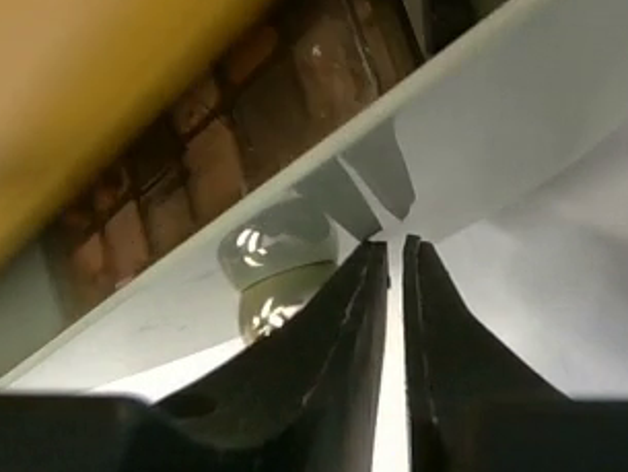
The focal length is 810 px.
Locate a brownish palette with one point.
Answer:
(256, 108)

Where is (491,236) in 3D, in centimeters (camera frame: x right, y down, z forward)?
(4.3, 0.0, 19.2)

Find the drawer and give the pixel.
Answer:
(591, 56)

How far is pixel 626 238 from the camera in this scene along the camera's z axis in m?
0.16

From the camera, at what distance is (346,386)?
0.298 feet

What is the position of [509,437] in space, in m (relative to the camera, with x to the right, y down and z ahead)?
(0.008, 0.008, 0.032)

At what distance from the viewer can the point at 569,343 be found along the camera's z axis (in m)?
0.18

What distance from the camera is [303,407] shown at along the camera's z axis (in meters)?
0.08

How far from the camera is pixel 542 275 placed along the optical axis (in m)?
0.18

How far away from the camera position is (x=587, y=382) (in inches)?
6.90

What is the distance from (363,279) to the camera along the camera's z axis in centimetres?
12.3

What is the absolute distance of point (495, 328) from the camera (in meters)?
0.19

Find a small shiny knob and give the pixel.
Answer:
(272, 291)
